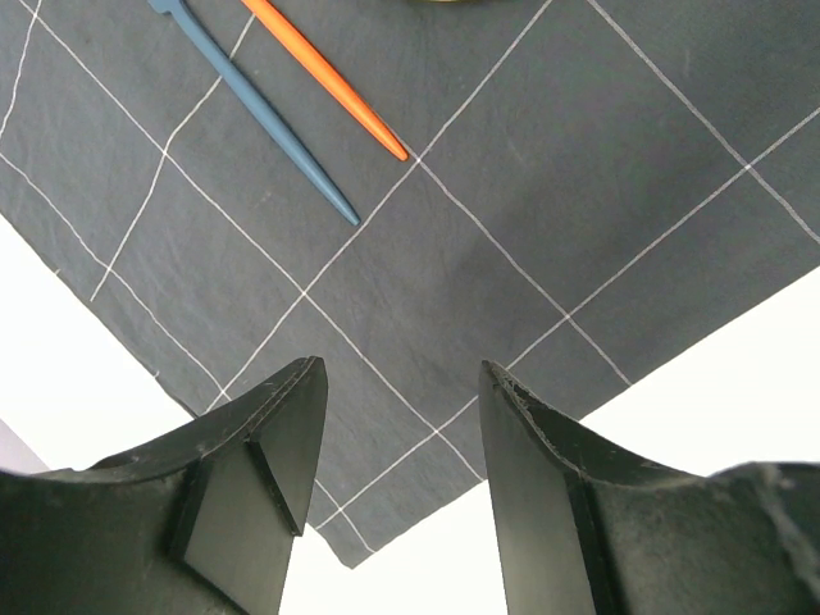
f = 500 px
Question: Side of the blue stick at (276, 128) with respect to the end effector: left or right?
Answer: left

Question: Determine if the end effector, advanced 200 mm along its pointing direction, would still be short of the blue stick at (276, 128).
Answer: no

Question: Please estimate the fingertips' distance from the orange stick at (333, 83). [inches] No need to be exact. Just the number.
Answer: 5

